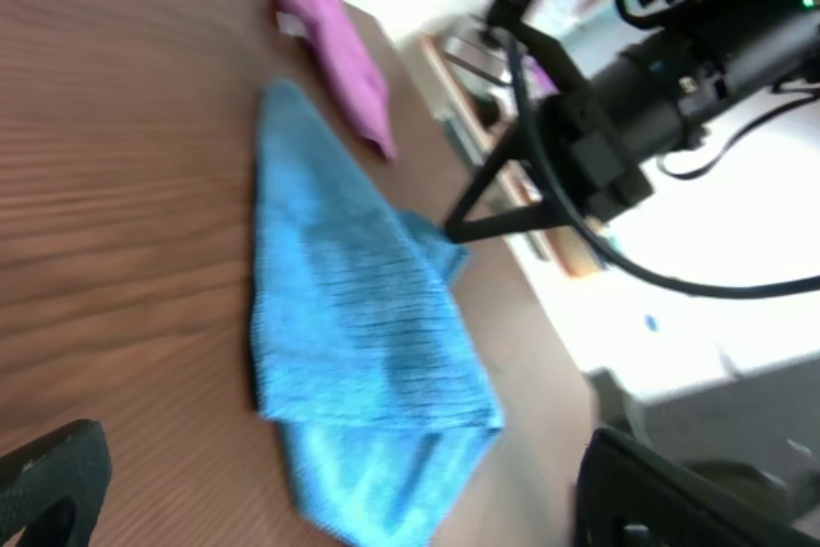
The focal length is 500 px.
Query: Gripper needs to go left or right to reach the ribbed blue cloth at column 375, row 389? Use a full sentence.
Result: In the photo, the ribbed blue cloth at column 375, row 389 is found to the right of the gripper.
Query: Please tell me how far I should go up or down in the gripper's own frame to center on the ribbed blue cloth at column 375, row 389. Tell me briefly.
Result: You'd move 119mm down.
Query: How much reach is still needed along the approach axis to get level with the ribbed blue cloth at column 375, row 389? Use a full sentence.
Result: The approach-axis offset between the TCP and the ribbed blue cloth at column 375, row 389 is 164mm.
